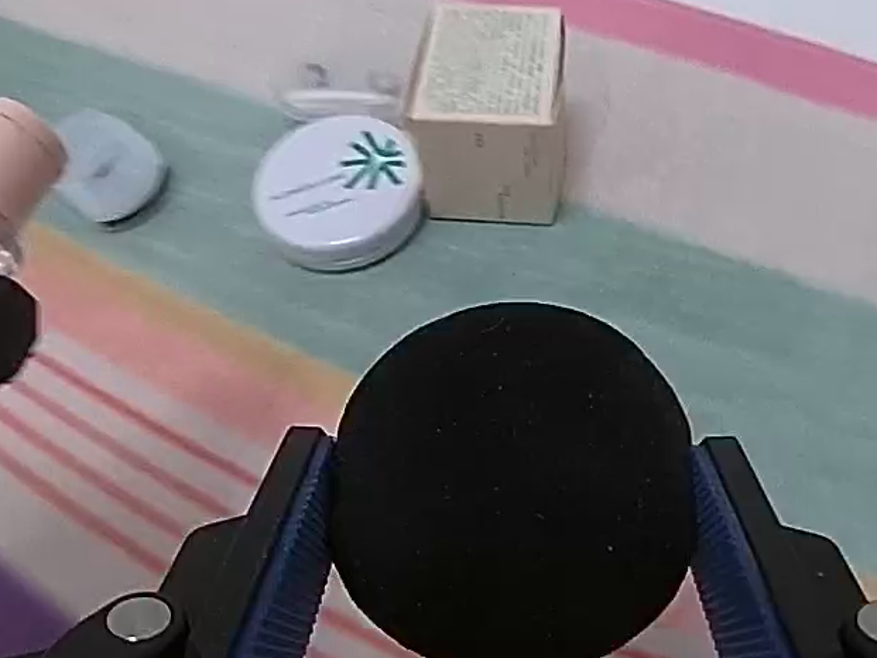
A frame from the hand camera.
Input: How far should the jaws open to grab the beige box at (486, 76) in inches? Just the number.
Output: 1.8
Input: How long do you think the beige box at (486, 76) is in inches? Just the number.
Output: 2.7
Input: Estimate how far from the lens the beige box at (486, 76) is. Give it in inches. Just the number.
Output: 10.0
